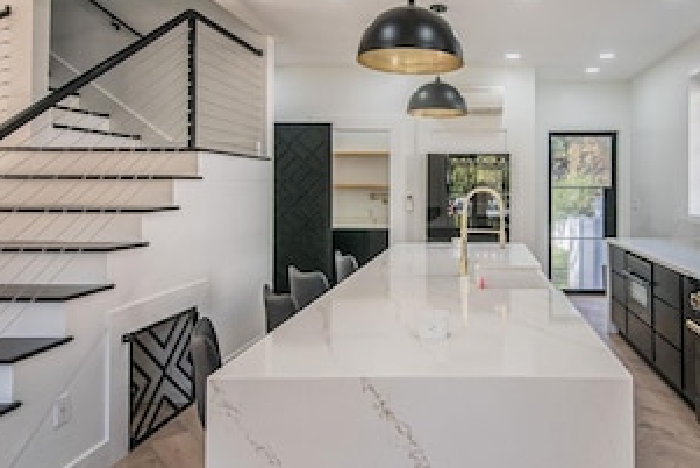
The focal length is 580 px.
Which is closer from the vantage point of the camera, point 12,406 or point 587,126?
point 12,406

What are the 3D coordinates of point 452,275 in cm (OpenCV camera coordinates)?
(57, 22, 305)

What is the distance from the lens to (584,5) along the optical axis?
4018 millimetres

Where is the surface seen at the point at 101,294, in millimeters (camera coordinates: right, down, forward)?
(-1218, 301, 3344)

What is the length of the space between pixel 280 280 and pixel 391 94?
2.36m

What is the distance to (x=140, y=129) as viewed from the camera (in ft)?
20.3

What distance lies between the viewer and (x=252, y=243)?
16.9ft

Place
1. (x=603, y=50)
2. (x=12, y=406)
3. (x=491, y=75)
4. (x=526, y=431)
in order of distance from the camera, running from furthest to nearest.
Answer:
(x=491, y=75), (x=603, y=50), (x=12, y=406), (x=526, y=431)

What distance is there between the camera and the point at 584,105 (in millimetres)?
6716

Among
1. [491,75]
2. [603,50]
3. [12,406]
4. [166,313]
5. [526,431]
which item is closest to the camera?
[526,431]

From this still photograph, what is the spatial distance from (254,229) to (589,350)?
391cm

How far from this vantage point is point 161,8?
6.14 metres

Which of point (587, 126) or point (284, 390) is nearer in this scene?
point (284, 390)

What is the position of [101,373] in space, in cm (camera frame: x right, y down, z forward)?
(-121, 71, 335)

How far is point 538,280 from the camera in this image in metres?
2.75

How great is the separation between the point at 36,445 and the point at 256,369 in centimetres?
182

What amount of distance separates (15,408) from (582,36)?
4.68 metres

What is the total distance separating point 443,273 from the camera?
314 centimetres

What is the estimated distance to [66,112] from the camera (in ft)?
17.1

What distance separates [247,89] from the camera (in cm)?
557

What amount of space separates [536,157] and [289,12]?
3.31 meters

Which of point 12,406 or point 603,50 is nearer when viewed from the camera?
point 12,406

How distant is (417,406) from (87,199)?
3191mm
